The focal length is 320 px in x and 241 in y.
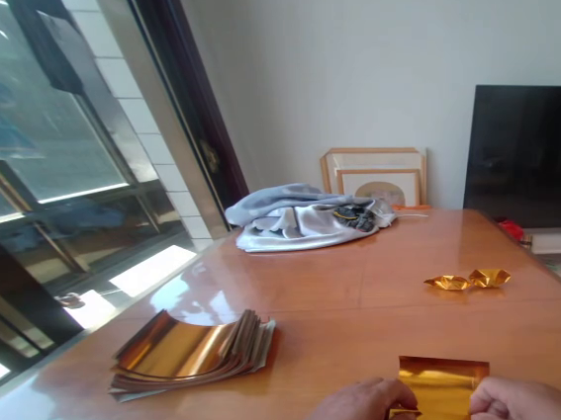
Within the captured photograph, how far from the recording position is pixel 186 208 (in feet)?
5.608

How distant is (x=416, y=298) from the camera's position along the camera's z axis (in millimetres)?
496

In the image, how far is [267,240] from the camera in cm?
91.8

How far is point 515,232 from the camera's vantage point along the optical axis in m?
1.147

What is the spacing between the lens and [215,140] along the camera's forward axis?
1457mm

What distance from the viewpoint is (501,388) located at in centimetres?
19.5

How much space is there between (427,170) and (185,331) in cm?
134.6

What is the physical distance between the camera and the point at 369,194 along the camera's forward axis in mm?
1542

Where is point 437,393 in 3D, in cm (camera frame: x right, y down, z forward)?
(15.7, 26.7, 27.3)

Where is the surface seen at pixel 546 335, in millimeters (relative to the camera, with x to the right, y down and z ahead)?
(352, 218, 310)

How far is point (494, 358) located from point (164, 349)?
1.335ft

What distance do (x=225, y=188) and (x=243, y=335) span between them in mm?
1165

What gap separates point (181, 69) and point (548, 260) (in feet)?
5.502

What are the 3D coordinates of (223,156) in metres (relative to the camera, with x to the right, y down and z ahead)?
(-0.178, -0.249, 1.492)

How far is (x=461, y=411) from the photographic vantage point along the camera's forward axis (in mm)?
240

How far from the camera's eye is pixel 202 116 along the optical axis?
143.4 centimetres
